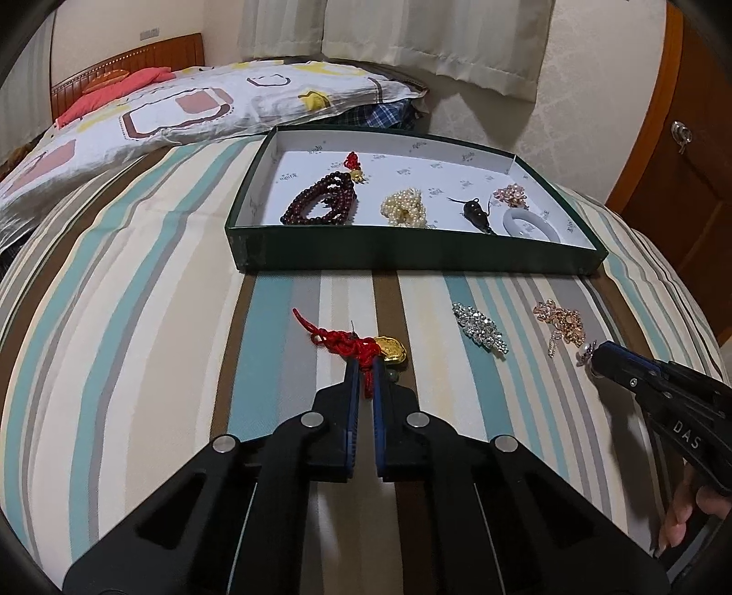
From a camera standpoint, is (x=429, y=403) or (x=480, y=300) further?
(x=480, y=300)

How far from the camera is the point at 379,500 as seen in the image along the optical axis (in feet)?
0.308

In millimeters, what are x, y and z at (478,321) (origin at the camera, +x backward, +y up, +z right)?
(-156, -15, 66)

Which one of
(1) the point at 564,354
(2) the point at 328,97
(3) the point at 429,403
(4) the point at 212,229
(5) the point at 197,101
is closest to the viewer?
(3) the point at 429,403

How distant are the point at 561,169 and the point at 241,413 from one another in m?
0.960

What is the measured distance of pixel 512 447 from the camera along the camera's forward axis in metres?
0.061

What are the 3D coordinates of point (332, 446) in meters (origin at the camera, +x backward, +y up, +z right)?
(-0.068, -0.041, -0.009)

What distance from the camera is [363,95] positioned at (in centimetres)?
64.7

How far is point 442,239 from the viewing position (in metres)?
0.166

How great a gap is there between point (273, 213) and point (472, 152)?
0.271 meters

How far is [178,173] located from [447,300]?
12.21 inches

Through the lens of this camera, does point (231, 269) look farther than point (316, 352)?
Yes

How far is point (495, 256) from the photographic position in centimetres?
18.4

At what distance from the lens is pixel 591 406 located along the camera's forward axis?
12.9 cm

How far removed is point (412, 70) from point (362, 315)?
39.98 inches

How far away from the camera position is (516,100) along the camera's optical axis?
0.614m

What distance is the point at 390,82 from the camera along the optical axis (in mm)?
709

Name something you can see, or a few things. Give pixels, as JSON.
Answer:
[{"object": "wooden cabinet door", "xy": [686, 182]}]
